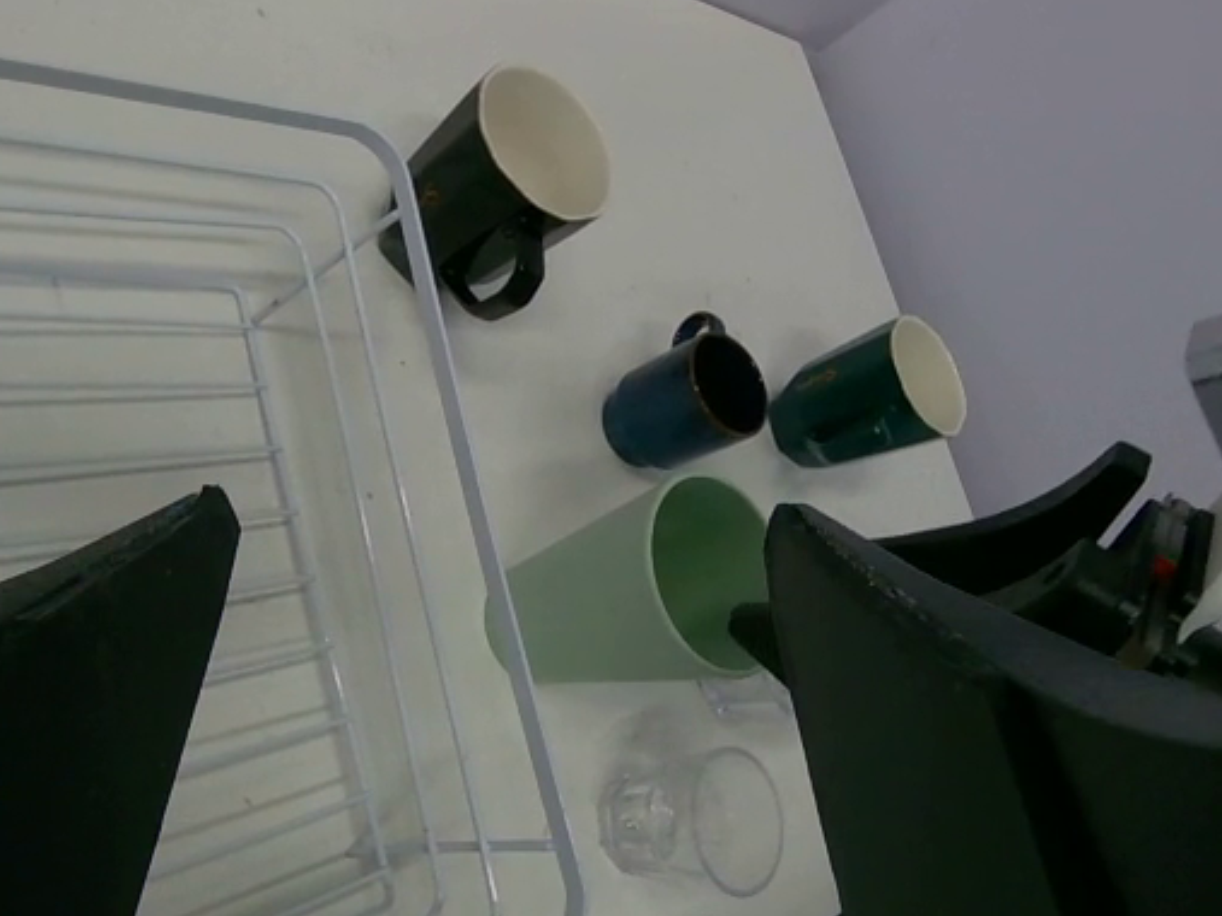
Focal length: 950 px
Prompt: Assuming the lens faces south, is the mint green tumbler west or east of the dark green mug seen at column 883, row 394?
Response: East.

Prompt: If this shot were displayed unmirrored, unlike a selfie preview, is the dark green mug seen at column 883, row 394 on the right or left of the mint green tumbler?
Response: Right.

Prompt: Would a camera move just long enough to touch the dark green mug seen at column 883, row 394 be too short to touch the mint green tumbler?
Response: No.

